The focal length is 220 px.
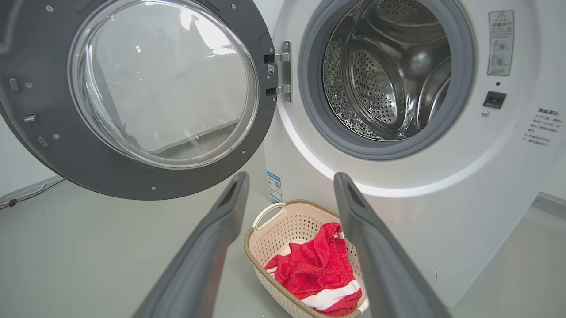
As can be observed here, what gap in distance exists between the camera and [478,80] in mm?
282

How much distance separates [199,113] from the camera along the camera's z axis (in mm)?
390

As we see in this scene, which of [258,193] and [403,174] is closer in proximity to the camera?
[403,174]

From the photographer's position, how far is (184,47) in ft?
1.10

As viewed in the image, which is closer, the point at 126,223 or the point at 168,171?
the point at 168,171

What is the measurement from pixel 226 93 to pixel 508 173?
455mm

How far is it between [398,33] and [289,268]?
69.4 centimetres

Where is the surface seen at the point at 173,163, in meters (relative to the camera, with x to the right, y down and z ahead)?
(-0.173, 0.008, 0.348)

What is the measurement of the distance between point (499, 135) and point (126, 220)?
3.123ft

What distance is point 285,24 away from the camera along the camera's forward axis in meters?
0.45

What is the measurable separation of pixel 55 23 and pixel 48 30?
0.50 inches

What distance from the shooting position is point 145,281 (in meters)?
0.53

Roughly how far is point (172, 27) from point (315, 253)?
48.9cm

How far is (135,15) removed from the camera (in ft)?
0.96

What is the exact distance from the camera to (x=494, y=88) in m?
0.27

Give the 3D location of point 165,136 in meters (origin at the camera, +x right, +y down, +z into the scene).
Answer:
(-0.198, -0.039, 0.369)

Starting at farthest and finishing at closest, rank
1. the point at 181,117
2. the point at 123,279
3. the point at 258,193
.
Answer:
the point at 258,193, the point at 123,279, the point at 181,117

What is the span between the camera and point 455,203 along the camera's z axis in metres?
0.35

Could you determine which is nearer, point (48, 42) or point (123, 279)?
point (48, 42)

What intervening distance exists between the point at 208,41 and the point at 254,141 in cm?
22.5

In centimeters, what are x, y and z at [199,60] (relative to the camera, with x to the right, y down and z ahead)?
(-13.6, -16.2, 35.7)

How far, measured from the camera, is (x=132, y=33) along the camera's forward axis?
0.30 meters

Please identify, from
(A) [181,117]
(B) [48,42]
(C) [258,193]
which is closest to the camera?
(B) [48,42]
